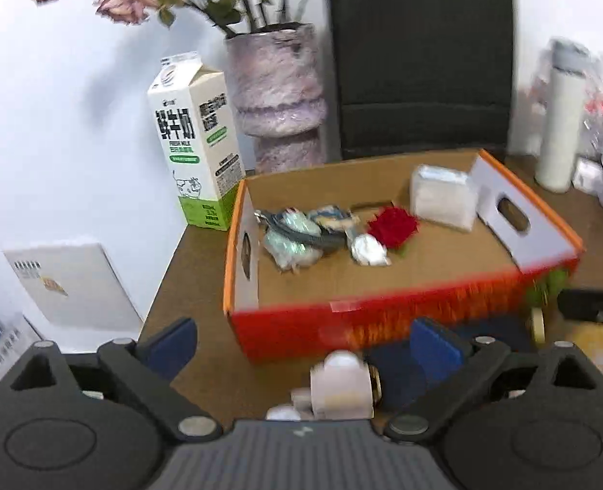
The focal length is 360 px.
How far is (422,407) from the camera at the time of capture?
66 mm

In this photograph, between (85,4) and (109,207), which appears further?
(109,207)

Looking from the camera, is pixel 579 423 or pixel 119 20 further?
pixel 119 20

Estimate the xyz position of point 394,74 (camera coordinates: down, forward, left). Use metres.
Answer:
(-0.224, 0.429, -0.123)

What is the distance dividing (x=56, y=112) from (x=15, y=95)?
0.430 ft

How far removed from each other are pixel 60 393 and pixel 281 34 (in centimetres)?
43.9

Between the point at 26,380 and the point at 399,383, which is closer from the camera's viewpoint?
the point at 26,380

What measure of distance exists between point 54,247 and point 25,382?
0.931 meters

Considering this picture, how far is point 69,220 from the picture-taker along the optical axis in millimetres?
746

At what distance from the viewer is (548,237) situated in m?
0.309

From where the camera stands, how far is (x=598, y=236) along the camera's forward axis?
37.3 centimetres

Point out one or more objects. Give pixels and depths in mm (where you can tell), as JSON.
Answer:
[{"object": "crumpled white wad", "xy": [370, 249], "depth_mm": 390}, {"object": "small white bottle", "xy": [341, 385], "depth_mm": 241}, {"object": "milk carton", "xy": [195, 150], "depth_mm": 408}, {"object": "black paper bag", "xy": [423, 63], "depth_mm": 415}, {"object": "orange cardboard box", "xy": [406, 324]}, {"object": "coiled black cable", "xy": [332, 240]}]

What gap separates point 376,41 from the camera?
0.404 meters

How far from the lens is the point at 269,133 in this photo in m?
0.471

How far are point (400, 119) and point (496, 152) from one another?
0.160 metres

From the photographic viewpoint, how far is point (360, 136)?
48.3cm

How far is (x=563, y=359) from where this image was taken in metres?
0.074

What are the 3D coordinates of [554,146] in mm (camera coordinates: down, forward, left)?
(-145, 433, -380)
